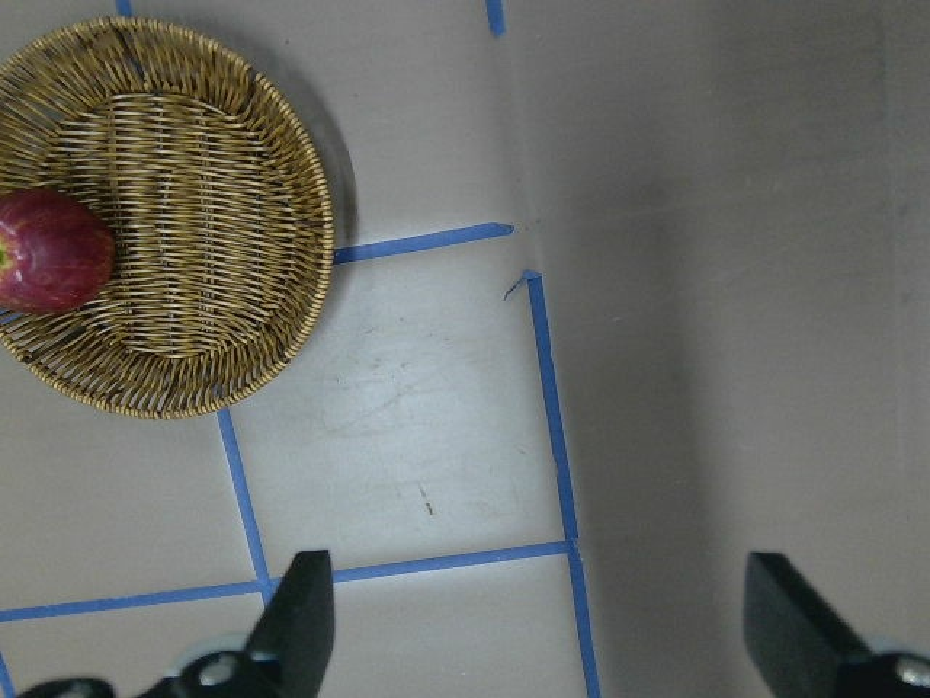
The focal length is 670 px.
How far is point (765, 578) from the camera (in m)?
0.14
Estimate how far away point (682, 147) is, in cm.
43.7
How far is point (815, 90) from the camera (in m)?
0.43
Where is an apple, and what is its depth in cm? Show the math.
Position in the image: (55, 246)
Opposite edges: (57, 192), (57, 311)
Apparent size = 311 - 192 = 119 px
Physical size ~ 7.4 cm
Depth = focal length * physical size / apparent size = 670 * 7.4 / 119 = 41.7 cm
